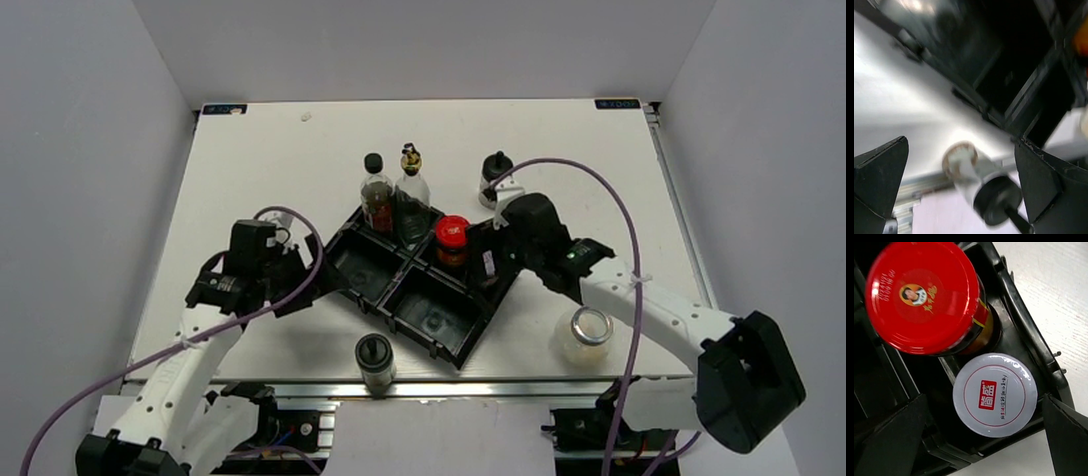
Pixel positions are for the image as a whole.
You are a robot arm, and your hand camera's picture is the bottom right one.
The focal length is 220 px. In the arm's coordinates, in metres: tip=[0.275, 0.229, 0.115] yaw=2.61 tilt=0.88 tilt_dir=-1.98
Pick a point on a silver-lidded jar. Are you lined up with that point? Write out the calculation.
Silver-lidded jar: pixel (995, 394)
Going straight down, the gripper lands at: (985, 399)
Error right in the image ≈ 0.007 m
Error up in the image ≈ 0.003 m
Image right, in the arm's axes = (cos(yaw), sin(yaw)) = (cos(2.61), sin(2.61)) = (-0.862, 0.507)
Image up, in the arm's axes = (-sin(yaw), cos(yaw)) = (-0.507, -0.862)
Move = error right · image right + error up · image up = 0.007 · (-0.862, 0.507) + 0.003 · (-0.507, -0.862) = (-0.008, 0.001) m
Goal = tip + move = (0.275, 0.229) + (-0.008, 0.001) = (0.267, 0.230) m
Distance to move = √((-0.008)² + 0.001²) = 0.008 m
Lined up (within 0.02 m)? 0.008 < 0.02, so yes
